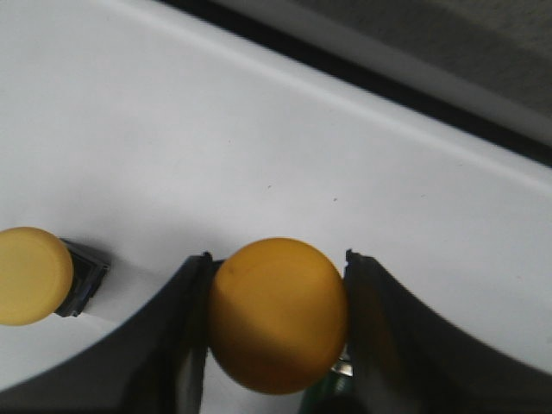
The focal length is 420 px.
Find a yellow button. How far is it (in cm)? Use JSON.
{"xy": [35, 259], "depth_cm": 16.4}
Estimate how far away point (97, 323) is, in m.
0.232
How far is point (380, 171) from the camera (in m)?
0.282
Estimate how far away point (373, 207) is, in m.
0.277
